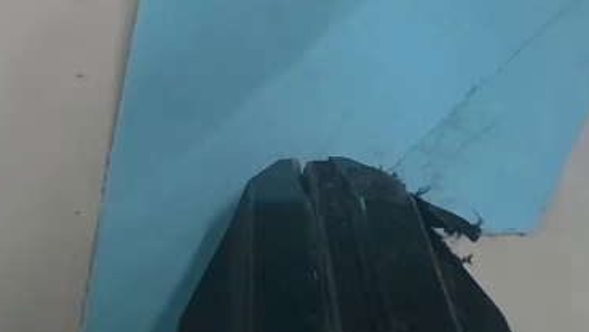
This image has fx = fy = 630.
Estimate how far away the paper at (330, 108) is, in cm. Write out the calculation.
Physical span: about 7.9 cm
Edge pixels: (128, 70), (567, 153)
Span in pixels = sqrt((567 - 128)^2 + (153 - 70)^2) = 447 px
Distance = focal length * physical span / span in pixels = 630 * 7.9 / 447 = 11.1 cm
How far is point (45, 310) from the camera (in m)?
0.085
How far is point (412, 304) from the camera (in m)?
0.062
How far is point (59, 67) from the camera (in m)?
0.103
